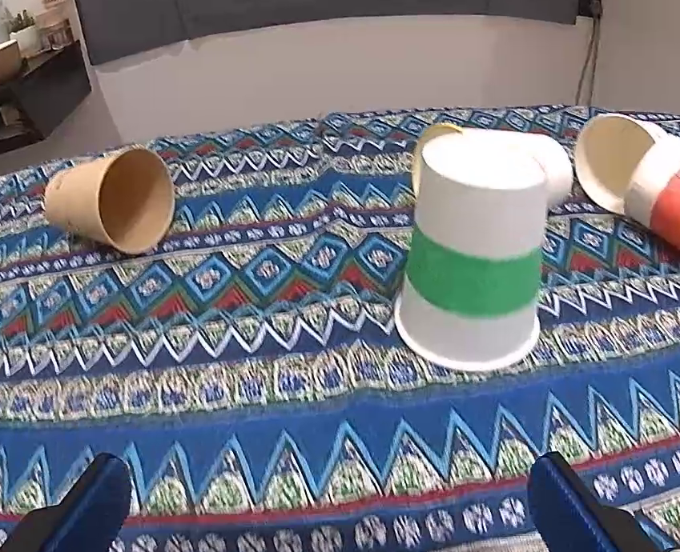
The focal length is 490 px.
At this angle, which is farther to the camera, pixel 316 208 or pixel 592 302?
pixel 316 208

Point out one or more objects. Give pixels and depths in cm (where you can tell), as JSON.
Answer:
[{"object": "green band", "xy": [472, 262]}, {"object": "brown cup", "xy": [116, 199], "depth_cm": 33.6}, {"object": "patterned tablecloth", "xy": [247, 422], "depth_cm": 20.7}]

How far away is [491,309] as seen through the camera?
20.6cm

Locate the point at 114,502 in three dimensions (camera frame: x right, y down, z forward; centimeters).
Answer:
(-5.0, 5.0, 9.3)

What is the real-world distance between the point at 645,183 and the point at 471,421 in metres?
0.21

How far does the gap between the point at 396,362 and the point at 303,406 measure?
49mm

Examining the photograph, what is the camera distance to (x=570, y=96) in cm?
114.5

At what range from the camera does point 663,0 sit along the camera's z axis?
2.519 feet

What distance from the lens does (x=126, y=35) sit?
934 millimetres

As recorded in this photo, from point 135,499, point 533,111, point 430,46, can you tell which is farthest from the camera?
point 430,46

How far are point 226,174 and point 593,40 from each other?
1.12 m

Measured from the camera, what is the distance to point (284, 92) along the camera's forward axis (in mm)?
1079

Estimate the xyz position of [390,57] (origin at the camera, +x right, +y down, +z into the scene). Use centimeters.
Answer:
(11.7, -50.5, 105.4)

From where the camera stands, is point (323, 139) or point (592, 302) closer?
point (592, 302)

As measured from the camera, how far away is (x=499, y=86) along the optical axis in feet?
3.68

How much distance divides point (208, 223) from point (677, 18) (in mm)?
1030

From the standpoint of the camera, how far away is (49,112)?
0.80 meters

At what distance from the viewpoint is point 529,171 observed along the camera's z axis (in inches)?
7.29
